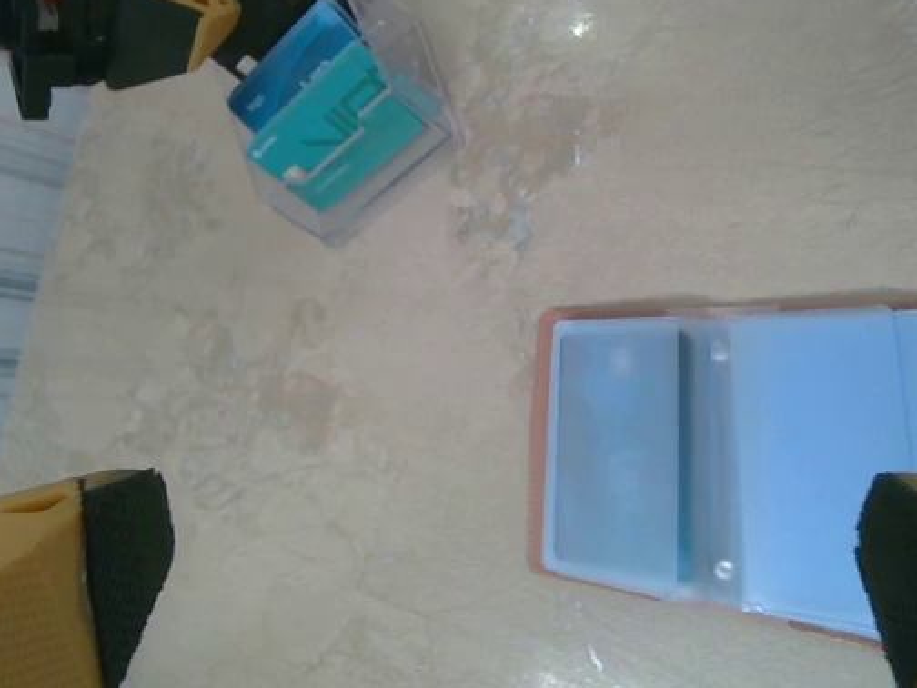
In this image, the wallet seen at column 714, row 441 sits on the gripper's right.
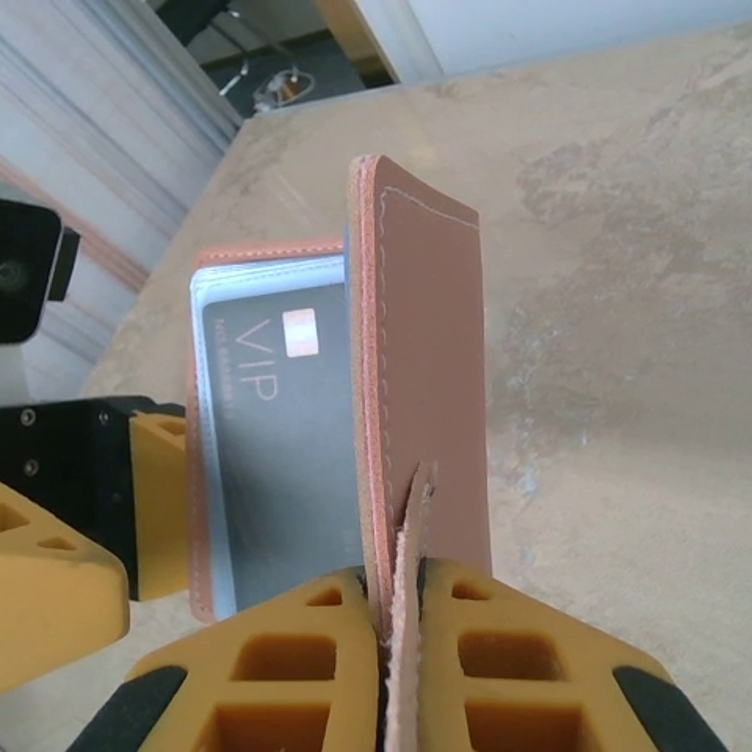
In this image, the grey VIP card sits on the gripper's left.
